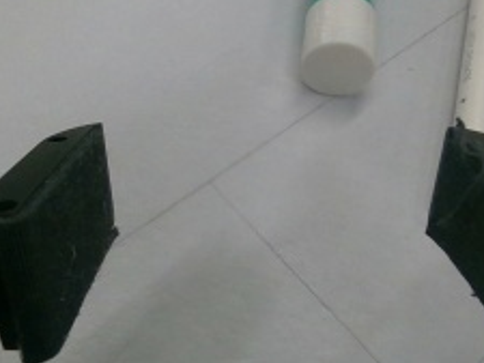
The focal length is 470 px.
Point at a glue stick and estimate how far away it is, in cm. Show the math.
Pixel: (336, 52)
Edge pixels: (306, 18), (373, 18)
Apparent size = 373 - 306 = 67 px
True size ≈ 2.3 cm
Distance from the camera = focal length · true size / apparent size = 470 · 2.3 / 67 = 16.1 cm
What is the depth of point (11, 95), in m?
0.164
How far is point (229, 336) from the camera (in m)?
0.127
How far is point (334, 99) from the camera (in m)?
0.172
